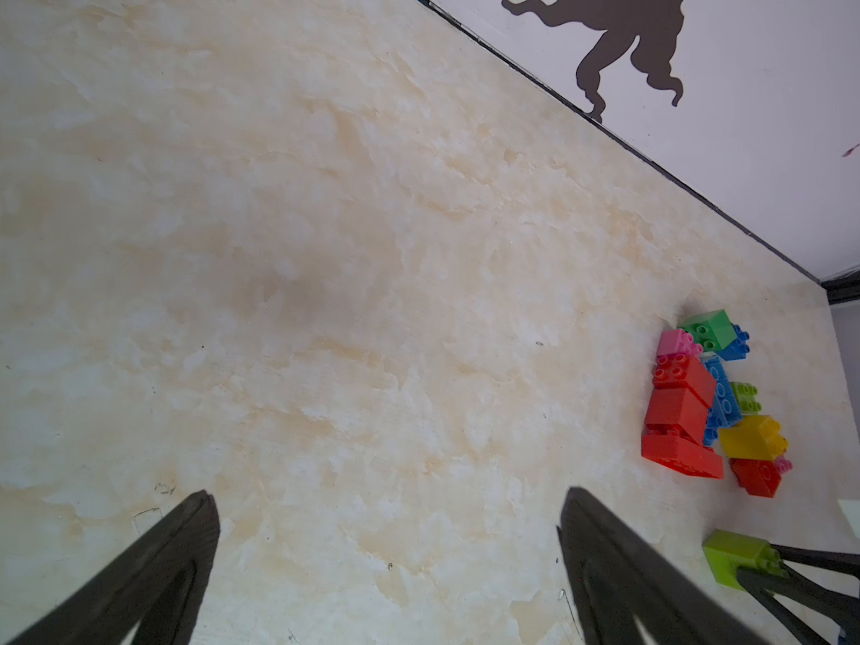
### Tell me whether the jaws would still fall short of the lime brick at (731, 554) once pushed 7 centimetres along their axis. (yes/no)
yes

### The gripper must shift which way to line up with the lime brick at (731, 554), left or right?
right

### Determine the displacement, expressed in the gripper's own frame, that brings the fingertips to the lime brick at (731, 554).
right 30.9 centimetres; down 24.0 centimetres; forward 13.1 centimetres

